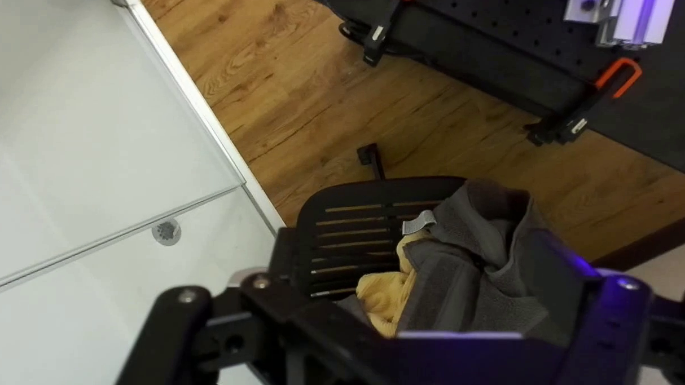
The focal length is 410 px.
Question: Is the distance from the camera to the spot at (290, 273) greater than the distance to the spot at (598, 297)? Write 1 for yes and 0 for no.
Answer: 1

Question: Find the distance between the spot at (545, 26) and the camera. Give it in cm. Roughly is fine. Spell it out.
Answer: Forty-seven centimetres

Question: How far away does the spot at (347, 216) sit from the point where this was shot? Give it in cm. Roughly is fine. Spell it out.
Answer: Eighty-three centimetres

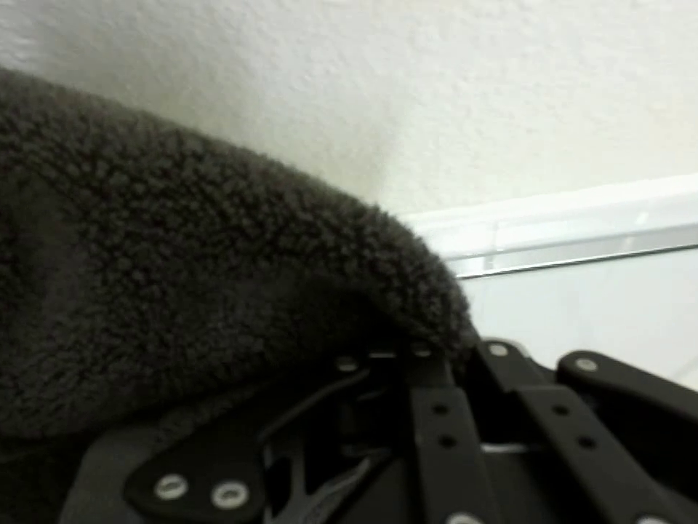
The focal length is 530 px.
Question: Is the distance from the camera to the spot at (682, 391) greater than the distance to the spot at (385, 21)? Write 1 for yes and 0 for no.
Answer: 0

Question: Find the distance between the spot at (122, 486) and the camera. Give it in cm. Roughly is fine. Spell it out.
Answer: Eight centimetres

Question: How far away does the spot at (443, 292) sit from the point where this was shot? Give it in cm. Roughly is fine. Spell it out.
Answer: Thirteen centimetres

